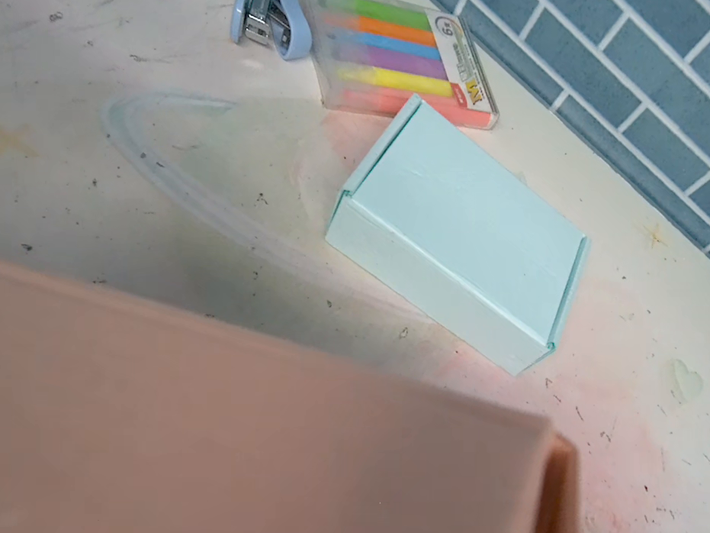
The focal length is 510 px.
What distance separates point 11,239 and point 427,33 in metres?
0.314

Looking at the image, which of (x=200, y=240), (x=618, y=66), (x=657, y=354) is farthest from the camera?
(x=618, y=66)

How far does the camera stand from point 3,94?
322 mm

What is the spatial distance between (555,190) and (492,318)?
0.598 ft

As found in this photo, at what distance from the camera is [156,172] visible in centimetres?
32.5

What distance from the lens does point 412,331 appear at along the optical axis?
0.323 metres

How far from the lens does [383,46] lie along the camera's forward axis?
1.368 ft

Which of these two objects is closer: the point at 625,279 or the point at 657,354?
the point at 657,354

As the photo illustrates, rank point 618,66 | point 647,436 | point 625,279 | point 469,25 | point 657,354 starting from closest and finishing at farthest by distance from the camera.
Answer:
point 647,436, point 657,354, point 625,279, point 618,66, point 469,25

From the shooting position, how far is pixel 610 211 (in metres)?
0.447

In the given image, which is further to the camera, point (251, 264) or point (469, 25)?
point (469, 25)

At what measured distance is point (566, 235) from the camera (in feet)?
1.145

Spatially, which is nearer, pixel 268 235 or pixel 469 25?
pixel 268 235

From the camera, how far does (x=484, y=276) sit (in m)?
0.307

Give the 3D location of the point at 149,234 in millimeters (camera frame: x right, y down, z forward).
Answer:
(-103, -12, 305)

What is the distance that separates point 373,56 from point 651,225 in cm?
29.0

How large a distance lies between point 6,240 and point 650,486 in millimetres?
399

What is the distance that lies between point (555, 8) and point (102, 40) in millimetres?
355

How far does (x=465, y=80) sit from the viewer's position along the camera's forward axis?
428mm

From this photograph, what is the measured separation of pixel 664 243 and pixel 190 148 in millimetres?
405

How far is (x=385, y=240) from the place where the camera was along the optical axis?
0.310 m

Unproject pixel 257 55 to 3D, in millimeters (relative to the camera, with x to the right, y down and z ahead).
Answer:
(-59, -129, 394)

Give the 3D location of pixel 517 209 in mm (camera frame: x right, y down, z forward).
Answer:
(112, -35, 343)
